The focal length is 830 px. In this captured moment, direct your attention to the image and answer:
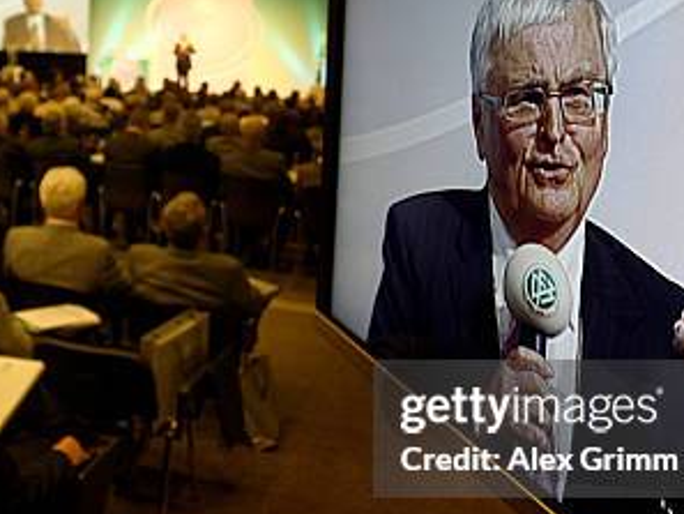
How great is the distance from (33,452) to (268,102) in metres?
9.28

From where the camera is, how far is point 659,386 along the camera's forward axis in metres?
0.76

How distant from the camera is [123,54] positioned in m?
20.3

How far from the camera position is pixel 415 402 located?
3.71 ft

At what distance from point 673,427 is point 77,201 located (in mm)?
3295

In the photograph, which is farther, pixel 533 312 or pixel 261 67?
pixel 261 67

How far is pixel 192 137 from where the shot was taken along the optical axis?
7.60 meters

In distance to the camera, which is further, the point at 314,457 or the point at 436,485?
the point at 314,457

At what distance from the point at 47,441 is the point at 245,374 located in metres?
1.29

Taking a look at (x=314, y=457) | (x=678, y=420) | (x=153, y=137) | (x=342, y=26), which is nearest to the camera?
(x=678, y=420)

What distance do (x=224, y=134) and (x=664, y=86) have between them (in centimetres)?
736

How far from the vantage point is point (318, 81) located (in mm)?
17582

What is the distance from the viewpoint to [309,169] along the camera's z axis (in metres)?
6.62

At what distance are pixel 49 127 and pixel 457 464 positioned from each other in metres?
7.02

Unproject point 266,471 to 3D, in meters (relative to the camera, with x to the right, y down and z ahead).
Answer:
(-0.33, 0.93, 3.57)

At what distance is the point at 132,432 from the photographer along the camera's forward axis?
297 cm

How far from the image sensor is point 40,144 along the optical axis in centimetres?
688

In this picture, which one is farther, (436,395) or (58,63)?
(58,63)

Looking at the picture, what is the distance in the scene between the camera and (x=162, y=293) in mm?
3494

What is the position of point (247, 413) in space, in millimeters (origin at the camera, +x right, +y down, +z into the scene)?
(-436, 717, 3751)

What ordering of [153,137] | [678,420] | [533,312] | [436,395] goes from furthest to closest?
[153,137] → [436,395] → [533,312] → [678,420]

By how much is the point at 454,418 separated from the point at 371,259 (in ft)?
1.02

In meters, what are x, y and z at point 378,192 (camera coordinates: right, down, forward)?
(0.05, -0.10, 1.25)
